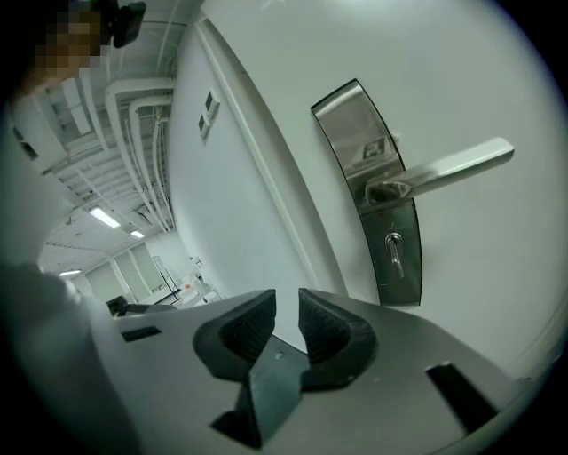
| the metal lock plate at (367, 192) z distance from camera | 15.2 cm |
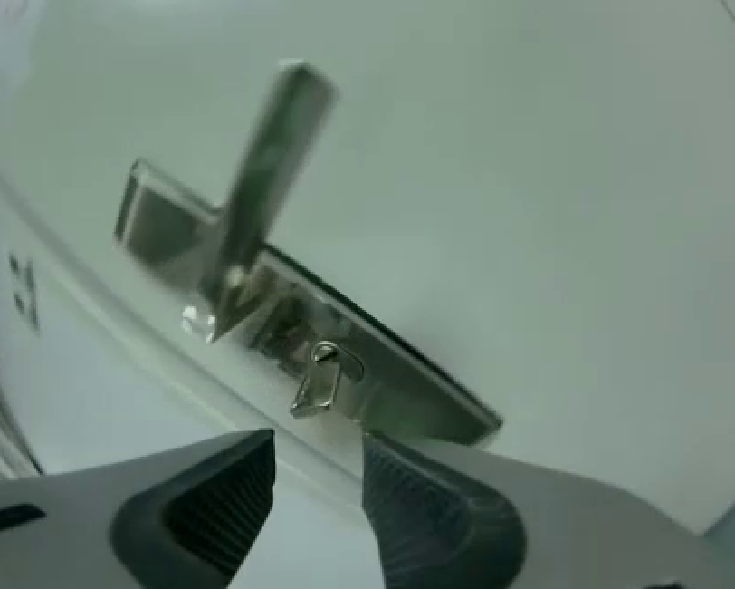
| the door lock at (410, 383) z distance from camera | 18.1 cm |
